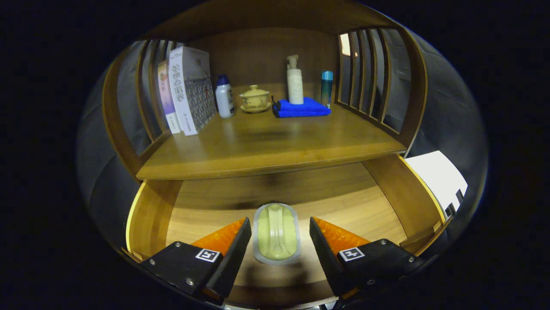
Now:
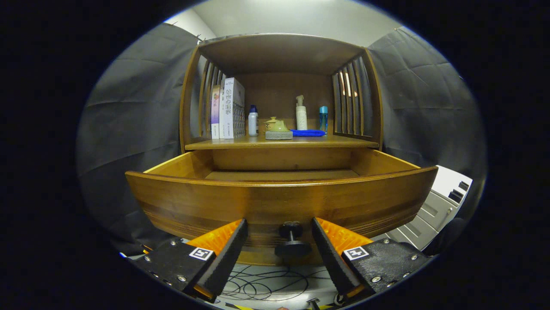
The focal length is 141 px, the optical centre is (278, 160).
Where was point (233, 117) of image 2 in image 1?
[191, 101]
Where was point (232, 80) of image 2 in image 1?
[180, 50]
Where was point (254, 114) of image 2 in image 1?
[224, 88]
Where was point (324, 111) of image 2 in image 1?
[328, 77]
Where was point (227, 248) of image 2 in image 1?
on the gripper
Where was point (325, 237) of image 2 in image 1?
on the gripper
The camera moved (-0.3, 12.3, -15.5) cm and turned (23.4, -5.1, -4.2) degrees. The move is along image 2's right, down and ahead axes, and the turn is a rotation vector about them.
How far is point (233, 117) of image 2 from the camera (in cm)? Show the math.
In image 1: (191, 101)
Lens distortion: too large to triangulate
Depth by eye ≈ 43.6 cm
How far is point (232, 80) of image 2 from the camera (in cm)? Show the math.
In image 1: (180, 50)
Lens distortion: too large to triangulate
Depth by eye ≈ 38.8 cm
